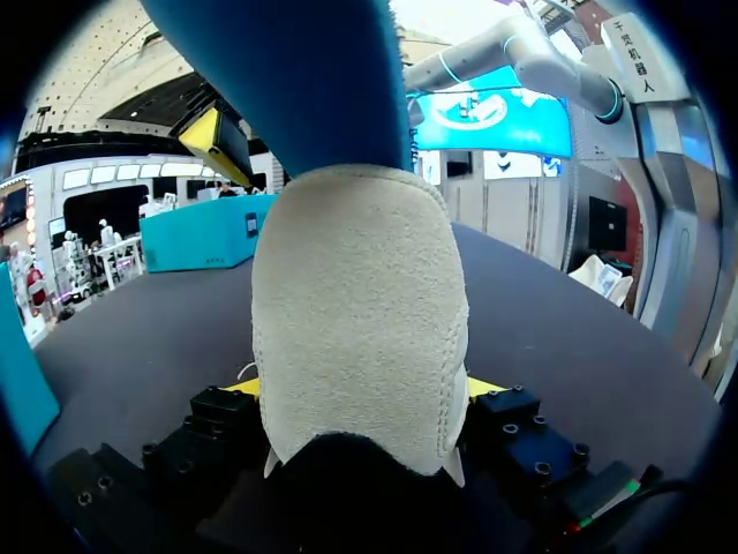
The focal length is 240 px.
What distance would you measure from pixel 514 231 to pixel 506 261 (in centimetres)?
394.0

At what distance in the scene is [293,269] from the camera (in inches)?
2.31

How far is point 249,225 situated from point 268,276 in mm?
504

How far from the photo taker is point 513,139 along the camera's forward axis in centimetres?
104.5

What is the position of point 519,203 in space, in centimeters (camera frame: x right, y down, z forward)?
(252.6, -130.7, 331.9)

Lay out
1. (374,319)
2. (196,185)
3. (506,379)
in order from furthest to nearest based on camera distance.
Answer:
1. (196,185)
2. (506,379)
3. (374,319)

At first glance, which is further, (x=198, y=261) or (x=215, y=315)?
(x=198, y=261)

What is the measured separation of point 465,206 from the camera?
181.89 inches

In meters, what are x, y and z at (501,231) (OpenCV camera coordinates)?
(2.436, -0.931, 3.890)

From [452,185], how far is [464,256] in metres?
4.99

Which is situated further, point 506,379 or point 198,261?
point 198,261

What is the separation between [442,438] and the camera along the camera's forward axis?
5.1 centimetres

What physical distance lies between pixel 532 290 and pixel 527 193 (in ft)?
12.79

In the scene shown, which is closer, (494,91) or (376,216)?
(376,216)

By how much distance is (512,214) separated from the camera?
11.559 ft

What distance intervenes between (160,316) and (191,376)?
16.1 centimetres

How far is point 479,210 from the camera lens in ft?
14.44

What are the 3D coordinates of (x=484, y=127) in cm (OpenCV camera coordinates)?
(70.6, -92.8, 111.8)

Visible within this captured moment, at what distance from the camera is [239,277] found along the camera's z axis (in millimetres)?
375

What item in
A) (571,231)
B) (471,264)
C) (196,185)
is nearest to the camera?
(471,264)

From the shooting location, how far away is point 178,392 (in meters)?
0.13

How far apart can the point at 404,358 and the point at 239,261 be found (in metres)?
0.48

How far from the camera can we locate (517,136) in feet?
3.37
